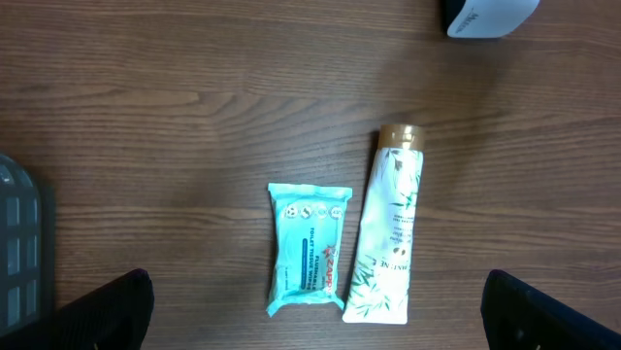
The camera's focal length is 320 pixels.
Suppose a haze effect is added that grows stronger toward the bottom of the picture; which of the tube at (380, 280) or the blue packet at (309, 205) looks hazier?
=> the tube
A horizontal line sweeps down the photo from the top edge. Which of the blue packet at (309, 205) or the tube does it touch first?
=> the blue packet
